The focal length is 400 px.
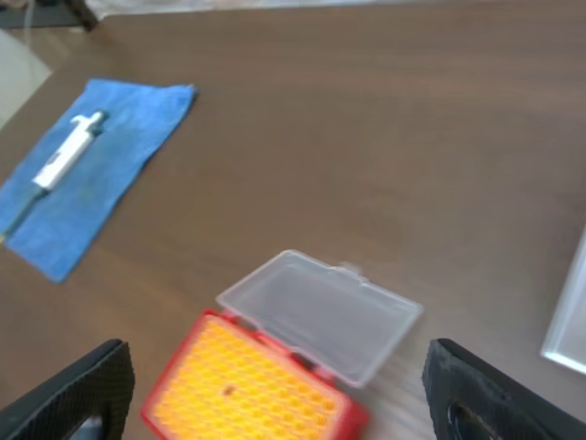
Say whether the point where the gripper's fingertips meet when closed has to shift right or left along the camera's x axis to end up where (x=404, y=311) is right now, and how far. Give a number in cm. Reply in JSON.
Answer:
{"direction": "right", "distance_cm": 8.5}

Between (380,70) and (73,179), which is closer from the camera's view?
(380,70)

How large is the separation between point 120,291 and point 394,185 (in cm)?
29.9

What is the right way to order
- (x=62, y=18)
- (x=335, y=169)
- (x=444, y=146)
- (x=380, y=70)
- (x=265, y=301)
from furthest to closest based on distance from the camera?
1. (x=62, y=18)
2. (x=380, y=70)
3. (x=335, y=169)
4. (x=444, y=146)
5. (x=265, y=301)

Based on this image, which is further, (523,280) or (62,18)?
(62,18)

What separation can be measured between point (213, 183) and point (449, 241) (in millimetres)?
258

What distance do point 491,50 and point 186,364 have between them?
1.290ft

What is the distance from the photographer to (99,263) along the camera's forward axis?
452mm

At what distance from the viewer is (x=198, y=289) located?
1.243 feet

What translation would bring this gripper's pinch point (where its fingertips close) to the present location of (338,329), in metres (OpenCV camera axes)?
(0.038, 0.049, 0.210)

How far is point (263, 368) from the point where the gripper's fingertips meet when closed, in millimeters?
168

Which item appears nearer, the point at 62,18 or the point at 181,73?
the point at 181,73

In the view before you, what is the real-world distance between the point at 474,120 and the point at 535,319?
0.181 m

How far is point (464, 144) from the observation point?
13.83 inches

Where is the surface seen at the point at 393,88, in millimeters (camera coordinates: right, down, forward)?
(104, -136, 419)

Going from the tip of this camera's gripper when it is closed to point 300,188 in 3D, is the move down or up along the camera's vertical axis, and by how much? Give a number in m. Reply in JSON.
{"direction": "up", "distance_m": 0.066}

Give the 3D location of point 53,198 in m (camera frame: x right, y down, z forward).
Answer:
(-0.346, -0.031, 0.560)

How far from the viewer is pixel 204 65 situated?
590 mm

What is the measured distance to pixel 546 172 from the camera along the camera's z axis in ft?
1.019

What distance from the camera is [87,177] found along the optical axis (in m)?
0.551

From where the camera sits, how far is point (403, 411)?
263 mm

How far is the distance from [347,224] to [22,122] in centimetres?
72.7

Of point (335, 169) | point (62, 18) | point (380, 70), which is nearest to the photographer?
point (335, 169)

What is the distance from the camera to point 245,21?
611mm

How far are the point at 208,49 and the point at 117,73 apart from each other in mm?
196

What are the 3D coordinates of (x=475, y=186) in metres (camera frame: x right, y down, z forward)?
(0.147, -0.027, 0.327)

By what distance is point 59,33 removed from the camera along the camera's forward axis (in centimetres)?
112.6
